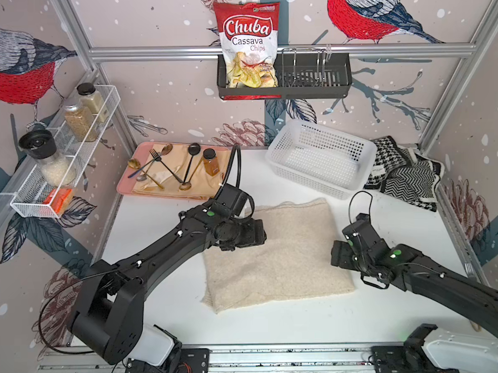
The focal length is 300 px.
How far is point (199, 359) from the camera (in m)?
0.75
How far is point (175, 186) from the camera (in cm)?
110.3
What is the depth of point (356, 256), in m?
0.73
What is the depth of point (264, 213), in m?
1.01
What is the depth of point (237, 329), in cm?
82.9
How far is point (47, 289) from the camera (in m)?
0.79
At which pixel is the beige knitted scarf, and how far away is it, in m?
(293, 260), 0.899 m
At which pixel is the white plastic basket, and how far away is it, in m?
(320, 161), 1.189 m
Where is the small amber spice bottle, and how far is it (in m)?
(211, 167), 1.104 m
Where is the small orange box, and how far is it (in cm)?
(58, 199), 66.7 cm
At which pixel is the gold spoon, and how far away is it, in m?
(134, 163), 1.163 m
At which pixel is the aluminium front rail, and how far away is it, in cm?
(104, 363), 43.0 cm
